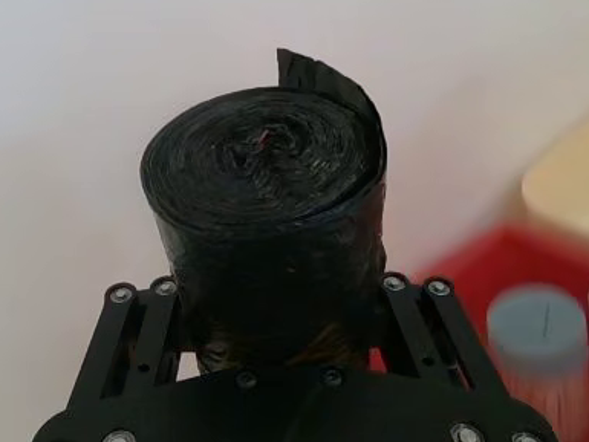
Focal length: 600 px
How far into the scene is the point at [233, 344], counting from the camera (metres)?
Approx. 0.139 m.
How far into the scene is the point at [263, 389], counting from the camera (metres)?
Approx. 0.116 m.
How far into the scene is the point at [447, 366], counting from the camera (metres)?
Approx. 0.139 m.
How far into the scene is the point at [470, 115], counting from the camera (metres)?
Approx. 0.417 m.
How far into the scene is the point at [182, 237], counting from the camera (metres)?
Approx. 0.119 m.
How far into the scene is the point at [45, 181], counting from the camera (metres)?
Approx. 0.252 m.
